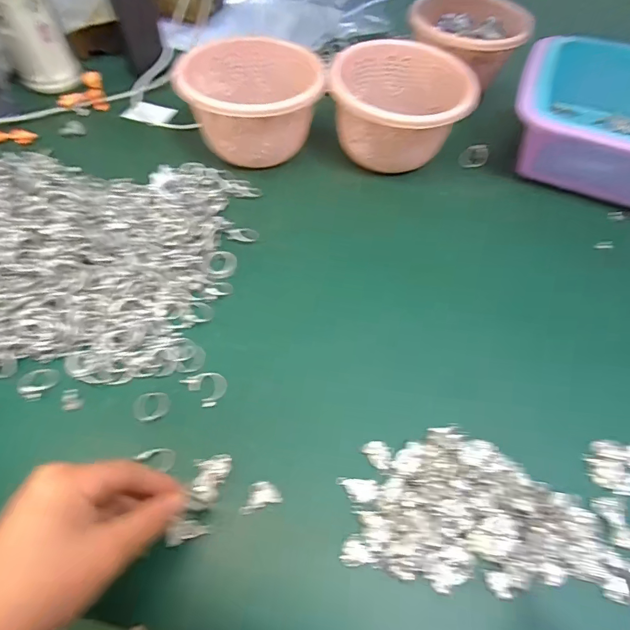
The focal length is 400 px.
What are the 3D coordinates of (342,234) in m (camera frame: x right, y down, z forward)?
(0.029, -0.085, 0.426)

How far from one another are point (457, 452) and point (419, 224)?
0.251 m

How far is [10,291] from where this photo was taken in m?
0.314

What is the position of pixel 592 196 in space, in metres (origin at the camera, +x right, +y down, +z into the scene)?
(0.310, -0.132, 0.453)

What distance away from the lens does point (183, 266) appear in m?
0.360

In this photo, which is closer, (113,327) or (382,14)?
(113,327)

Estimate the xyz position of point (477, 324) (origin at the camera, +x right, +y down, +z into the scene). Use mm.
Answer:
(192, 11, 477)

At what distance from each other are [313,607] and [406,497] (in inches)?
6.85

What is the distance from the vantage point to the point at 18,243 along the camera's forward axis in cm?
33.2

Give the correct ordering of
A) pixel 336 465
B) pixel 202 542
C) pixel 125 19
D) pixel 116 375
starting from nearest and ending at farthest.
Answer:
pixel 116 375 < pixel 202 542 < pixel 336 465 < pixel 125 19

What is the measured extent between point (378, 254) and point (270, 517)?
0.917ft

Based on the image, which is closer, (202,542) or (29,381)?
(29,381)

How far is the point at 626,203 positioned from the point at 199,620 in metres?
0.579

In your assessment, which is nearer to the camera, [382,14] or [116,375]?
[116,375]

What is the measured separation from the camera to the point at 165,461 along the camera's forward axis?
0.899ft

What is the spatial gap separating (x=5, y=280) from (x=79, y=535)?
0.230 meters

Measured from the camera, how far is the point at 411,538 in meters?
0.249

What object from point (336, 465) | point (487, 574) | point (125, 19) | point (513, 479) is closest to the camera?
point (487, 574)

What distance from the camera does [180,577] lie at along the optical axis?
0.328 meters

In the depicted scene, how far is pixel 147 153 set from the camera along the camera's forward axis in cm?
48.1

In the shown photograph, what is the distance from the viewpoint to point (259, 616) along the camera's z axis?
342 mm

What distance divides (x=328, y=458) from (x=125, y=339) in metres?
0.220

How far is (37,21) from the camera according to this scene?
1.557 feet
